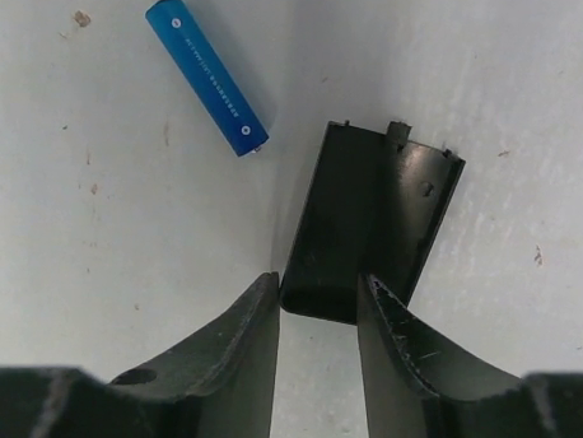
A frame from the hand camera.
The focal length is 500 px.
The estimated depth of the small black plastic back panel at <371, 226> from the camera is 6 in.
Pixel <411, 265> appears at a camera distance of 6 in.
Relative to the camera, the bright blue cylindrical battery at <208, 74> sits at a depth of 5 in.
